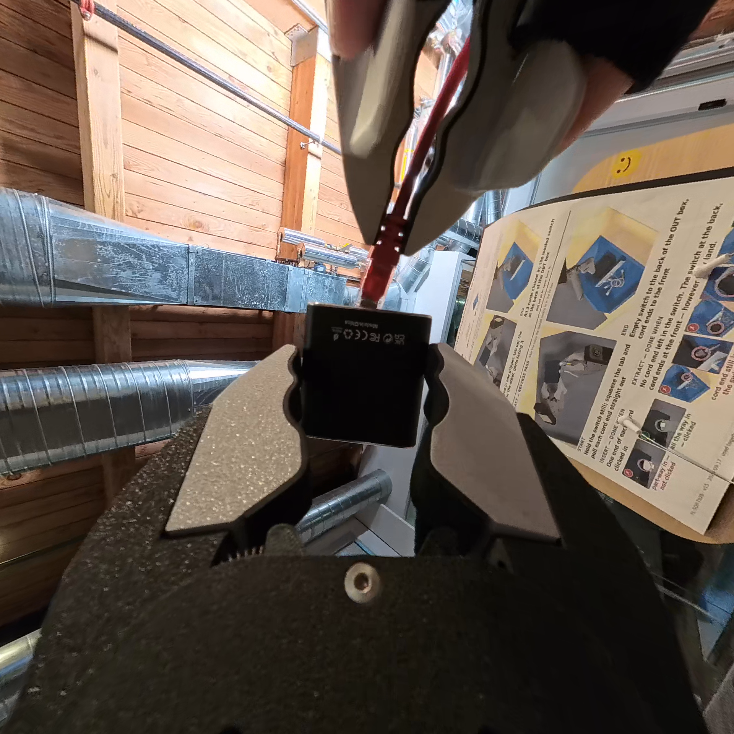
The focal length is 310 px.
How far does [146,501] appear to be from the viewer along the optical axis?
65 millimetres

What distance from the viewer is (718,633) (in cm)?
221.5

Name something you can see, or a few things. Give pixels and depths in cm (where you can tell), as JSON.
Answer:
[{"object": "small black switch", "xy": [363, 377], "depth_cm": 12.6}, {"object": "red ethernet cord", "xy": [384, 258]}, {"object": "instruction sheet", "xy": [620, 337], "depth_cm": 31.2}]

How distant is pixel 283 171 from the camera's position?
2491 mm

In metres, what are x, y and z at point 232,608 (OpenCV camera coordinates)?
(-0.020, 0.036, 0.046)

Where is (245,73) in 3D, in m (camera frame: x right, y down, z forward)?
(-0.841, -2.028, 2.128)

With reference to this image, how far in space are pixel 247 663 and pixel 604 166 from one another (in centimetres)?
47.0

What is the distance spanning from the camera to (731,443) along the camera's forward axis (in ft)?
0.787

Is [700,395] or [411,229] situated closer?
[411,229]

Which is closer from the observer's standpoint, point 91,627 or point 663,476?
point 91,627

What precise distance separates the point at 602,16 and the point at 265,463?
12.0 centimetres

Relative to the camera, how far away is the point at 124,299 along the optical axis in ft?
4.890

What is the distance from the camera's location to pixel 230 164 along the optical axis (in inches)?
87.19

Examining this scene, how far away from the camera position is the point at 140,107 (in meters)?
1.797

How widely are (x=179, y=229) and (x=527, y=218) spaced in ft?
7.736

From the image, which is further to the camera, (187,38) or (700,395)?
(187,38)

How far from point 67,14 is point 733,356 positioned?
2801 mm

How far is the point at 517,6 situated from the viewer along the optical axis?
81mm
